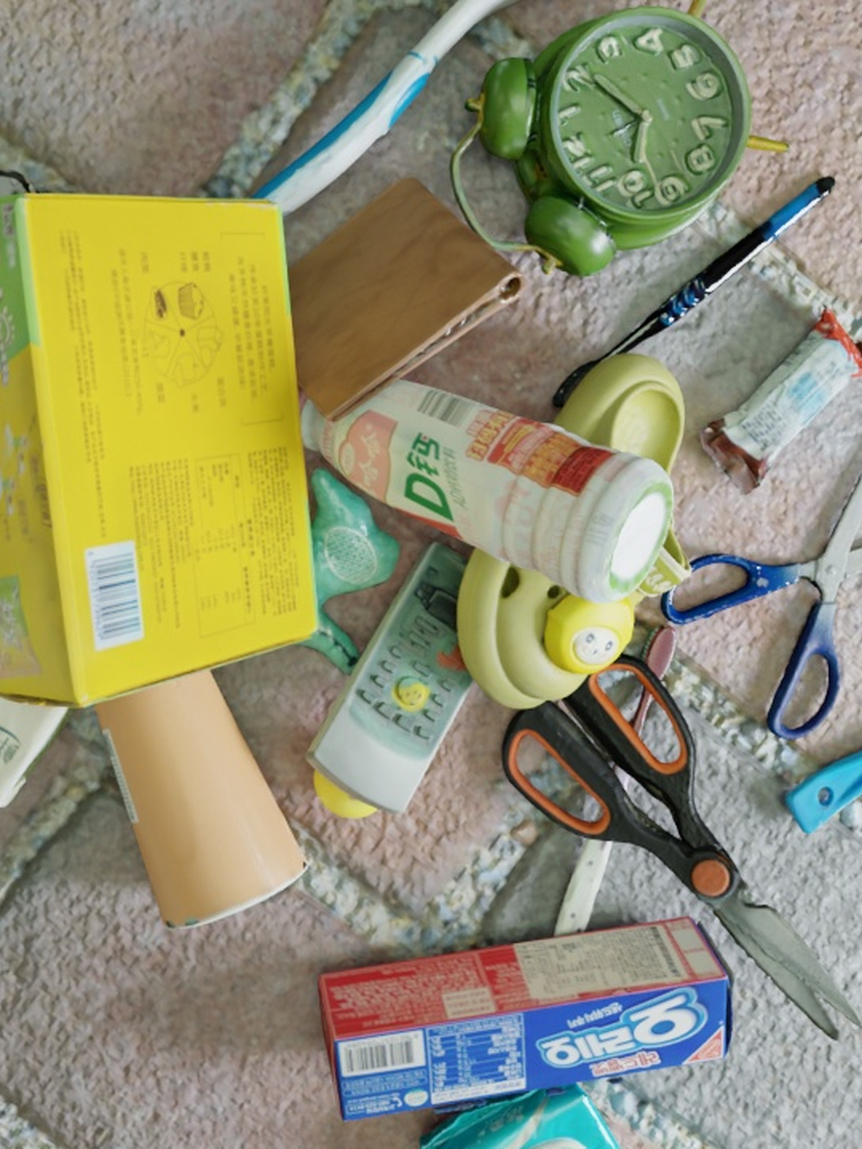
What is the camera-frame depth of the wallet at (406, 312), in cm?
70.9
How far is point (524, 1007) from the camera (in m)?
0.73
